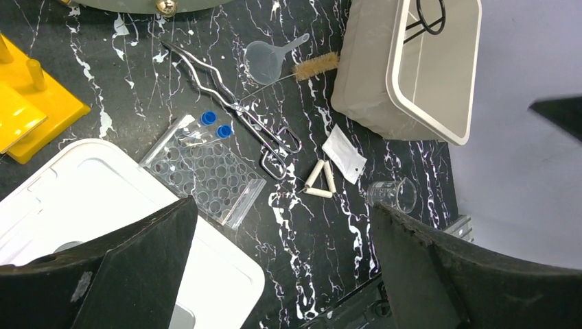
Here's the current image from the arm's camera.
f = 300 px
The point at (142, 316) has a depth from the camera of nine centimetres.
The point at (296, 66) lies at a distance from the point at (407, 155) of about thirty-three centimetres.
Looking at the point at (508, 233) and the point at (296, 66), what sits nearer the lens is the point at (296, 66).
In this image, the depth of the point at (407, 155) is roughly sixty-three centimetres.
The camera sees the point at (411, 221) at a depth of eleven centimetres.
